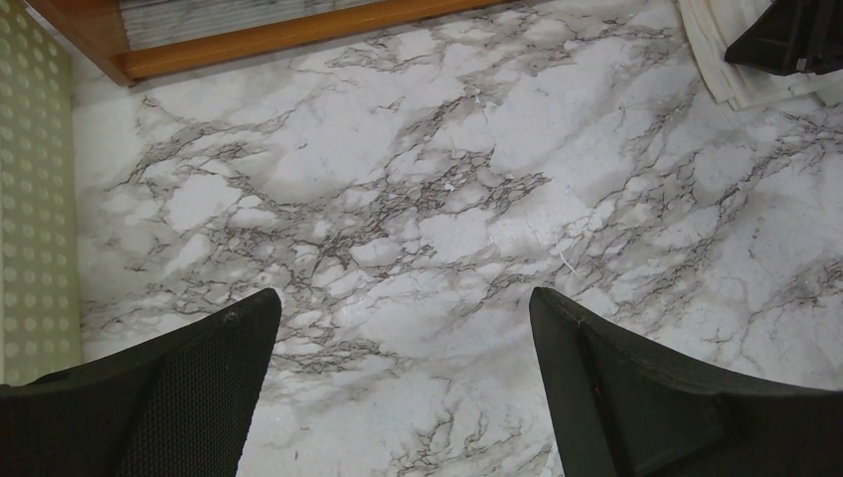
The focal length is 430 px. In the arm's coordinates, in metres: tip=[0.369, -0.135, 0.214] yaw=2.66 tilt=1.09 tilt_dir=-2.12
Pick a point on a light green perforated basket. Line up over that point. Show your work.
Light green perforated basket: at (39, 283)
Where the gripper would land: (383, 320)
Error right in the picture: about -0.224 m
Error up in the picture: about 0.022 m
Picture right, in the arm's axes = (cos(yaw), sin(yaw)) = (cos(2.66), sin(2.66)) = (-0.886, 0.463)
Picture up, in the arm's axes = (-sin(yaw), cos(yaw)) = (-0.463, -0.886)
Move = error right * picture right + error up * picture up = -0.224 * (-0.886, 0.463) + 0.022 * (-0.463, -0.886) = (0.188, -0.123) m
Goal = tip + move = (0.369, -0.135) + (0.188, -0.123) = (0.557, -0.258) m
Length of the move = sqrt(0.188^2 + (-0.123)^2) = 0.225 m
Lined up before the move (within 0.02 m)? 0.225 >= 0.02, so no
